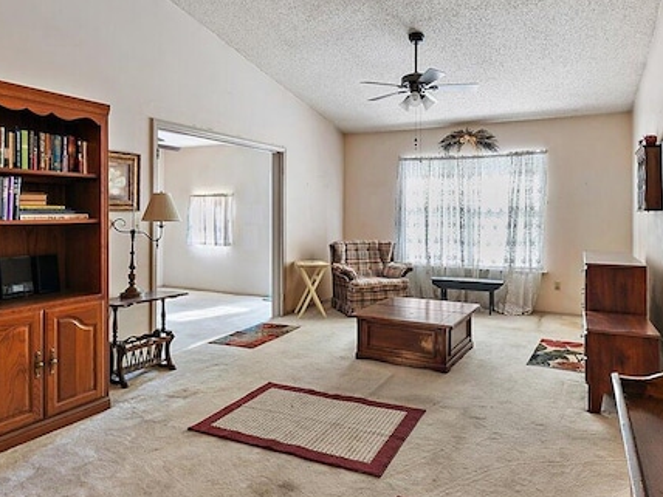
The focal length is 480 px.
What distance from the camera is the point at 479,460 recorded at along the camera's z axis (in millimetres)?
2534

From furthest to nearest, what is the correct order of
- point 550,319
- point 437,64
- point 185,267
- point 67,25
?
point 185,267 → point 550,319 → point 437,64 → point 67,25

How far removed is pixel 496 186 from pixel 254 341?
3729 mm

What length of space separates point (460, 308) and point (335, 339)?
1.34 metres

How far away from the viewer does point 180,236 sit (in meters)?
8.65

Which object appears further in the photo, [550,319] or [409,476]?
[550,319]

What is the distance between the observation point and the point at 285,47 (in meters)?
4.93

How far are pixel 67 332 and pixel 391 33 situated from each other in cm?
352

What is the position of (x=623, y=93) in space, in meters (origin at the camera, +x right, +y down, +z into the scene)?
(3.30, -1.75, 5.01)

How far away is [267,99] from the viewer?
5654 millimetres

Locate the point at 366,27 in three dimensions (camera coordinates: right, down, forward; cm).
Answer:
(33, -205, 429)

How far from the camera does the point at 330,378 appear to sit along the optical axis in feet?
12.6

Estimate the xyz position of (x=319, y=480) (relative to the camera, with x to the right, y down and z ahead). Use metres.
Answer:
(-0.04, 1.12, 2.42)

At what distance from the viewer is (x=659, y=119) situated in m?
3.50

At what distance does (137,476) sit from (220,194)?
6.07 metres

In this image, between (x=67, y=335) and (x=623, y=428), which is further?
(x=67, y=335)

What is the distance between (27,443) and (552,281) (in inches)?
221

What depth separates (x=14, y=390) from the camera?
292 centimetres

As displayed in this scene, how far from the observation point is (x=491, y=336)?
4.98 meters

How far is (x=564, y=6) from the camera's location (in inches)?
141

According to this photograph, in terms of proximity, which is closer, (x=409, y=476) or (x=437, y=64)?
(x=409, y=476)

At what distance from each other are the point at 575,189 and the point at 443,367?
344 centimetres

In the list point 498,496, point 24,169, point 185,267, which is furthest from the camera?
point 185,267
